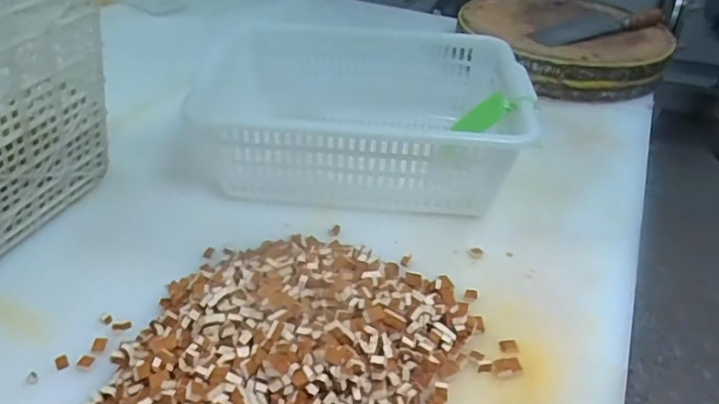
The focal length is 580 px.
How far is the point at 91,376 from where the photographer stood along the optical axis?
1.774 ft

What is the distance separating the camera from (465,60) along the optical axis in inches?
34.44

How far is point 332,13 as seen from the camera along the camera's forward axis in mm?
1219

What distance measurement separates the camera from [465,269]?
2.238ft

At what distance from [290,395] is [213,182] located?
1.202 feet

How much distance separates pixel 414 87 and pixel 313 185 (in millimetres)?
279

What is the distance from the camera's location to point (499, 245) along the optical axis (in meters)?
0.72

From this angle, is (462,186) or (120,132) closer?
(462,186)

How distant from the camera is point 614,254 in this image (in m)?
0.72

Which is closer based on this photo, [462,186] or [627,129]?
[462,186]

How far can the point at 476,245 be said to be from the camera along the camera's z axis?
0.71 meters

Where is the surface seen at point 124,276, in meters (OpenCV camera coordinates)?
(-0.272, 0.086, 0.664)

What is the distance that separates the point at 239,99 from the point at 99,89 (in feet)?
0.93

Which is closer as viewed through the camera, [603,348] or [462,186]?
[603,348]

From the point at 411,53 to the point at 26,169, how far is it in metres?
0.54

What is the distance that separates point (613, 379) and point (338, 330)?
0.893 ft

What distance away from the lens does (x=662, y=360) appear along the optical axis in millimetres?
1512

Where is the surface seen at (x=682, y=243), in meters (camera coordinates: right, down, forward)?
(0.957, 0.122, 1.730)

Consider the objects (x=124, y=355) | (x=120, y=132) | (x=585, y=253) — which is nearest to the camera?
(x=124, y=355)

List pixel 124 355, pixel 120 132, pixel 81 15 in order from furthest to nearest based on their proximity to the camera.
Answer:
pixel 120 132 > pixel 81 15 > pixel 124 355

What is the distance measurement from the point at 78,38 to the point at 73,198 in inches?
8.54

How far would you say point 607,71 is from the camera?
3.088ft

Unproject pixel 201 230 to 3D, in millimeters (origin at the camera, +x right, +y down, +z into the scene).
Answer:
(-198, 36, 724)
